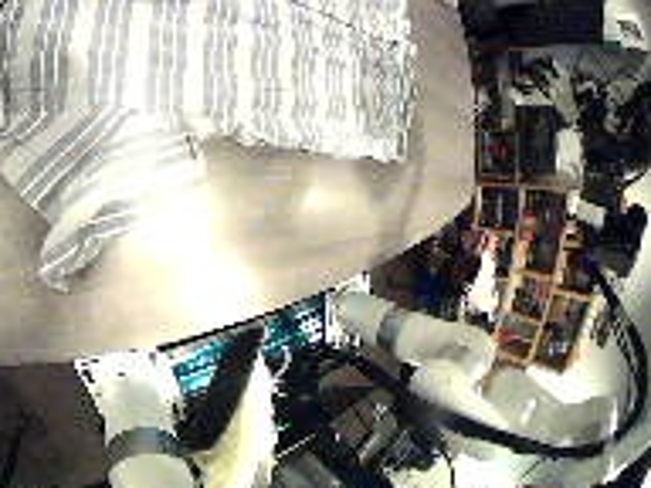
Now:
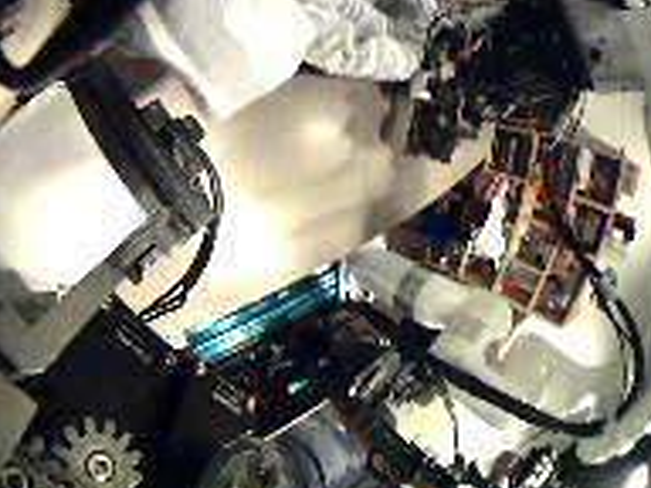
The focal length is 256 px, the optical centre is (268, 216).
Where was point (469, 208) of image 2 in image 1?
[460, 262]
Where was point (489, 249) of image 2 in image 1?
[482, 302]
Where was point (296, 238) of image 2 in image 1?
[278, 268]
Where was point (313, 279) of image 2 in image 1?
[295, 322]
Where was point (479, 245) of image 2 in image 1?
[472, 299]
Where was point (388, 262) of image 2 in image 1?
[371, 303]
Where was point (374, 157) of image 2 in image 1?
[349, 202]
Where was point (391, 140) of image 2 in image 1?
[365, 188]
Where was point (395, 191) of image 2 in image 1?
[371, 234]
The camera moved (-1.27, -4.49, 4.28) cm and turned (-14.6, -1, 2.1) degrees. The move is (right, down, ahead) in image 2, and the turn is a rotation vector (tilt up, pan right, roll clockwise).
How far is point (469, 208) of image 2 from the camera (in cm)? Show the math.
Match in image 1: (460, 262)
Lens distortion: too large to triangulate
Depth by eye: about 143.3 cm
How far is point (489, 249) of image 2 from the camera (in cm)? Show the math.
Match in image 1: (482, 302)
Lens distortion: too large to triangulate
Depth by eye: about 122.9 cm
